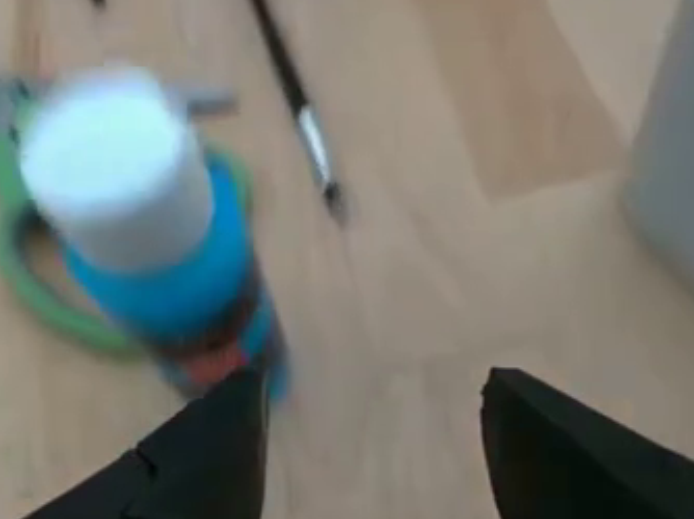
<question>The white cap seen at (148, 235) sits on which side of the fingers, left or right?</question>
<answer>Left.</answer>
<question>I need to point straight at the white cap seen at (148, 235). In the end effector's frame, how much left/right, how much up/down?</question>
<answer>It's 1.5 in to the left and 0.8 in up.</answer>
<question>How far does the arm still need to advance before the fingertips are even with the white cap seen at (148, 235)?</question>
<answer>0.7 in from the fingertips.</answer>
